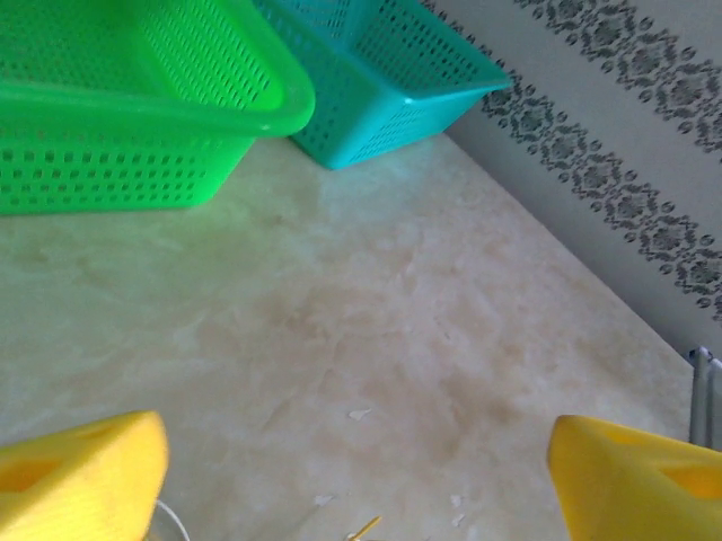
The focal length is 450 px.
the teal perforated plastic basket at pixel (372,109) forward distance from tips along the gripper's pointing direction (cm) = 28.7
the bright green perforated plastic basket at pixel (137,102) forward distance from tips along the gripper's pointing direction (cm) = 11.9
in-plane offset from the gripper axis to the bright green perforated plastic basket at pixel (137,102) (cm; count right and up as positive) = (-8.9, 5.7)
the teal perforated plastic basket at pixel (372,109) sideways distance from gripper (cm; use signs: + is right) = 1.2
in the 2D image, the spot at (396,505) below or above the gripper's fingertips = below
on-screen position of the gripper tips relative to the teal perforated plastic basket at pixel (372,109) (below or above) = below
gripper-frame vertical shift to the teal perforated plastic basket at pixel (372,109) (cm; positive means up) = 3.7
